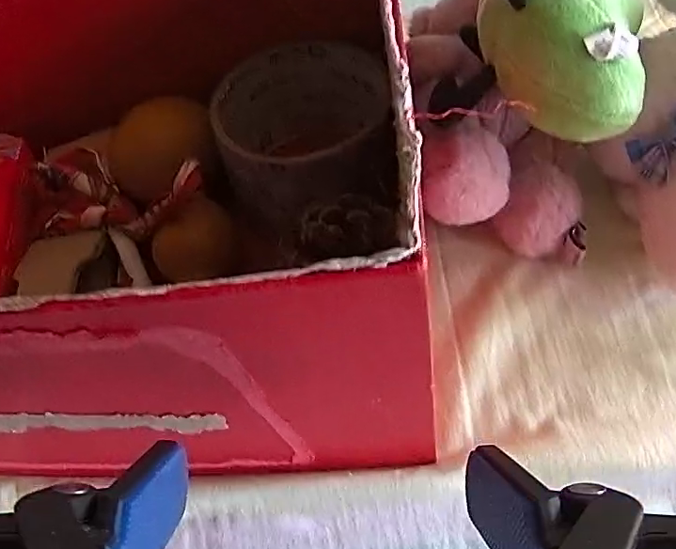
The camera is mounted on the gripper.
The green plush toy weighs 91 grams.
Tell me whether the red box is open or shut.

Open at the top

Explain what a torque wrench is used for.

A torque wrench is used to tighten a bolt or nut to a specific torque.

Which of pixel 103,89 or pixel 644,288 is the shorter distance from the camera?

pixel 644,288

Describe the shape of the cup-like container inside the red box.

It is roughly cylindrical, with a round open rim.

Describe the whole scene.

A red box with worn, torn edges sits on a pale cloth, holding two round orange objects, a cup-like container, a brown pine-cone-like object and some patterned ribbon. Soft plush toys in green and pink lie to the right of it. Two gripper fingers, one with a blue face, show at the bottom of the view.

Compute the depth of pixel 436,16 in camera coordinates. Use mm. Digits only.

291

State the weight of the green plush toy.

The green plush toy weighs 91 grams.

Is the red box at 105,370 farther from the camera than pixel 458,44, or is it the other way around?

pixel 458,44

From the camera, how far is pixel 111,513 in mm? Digits only.

90

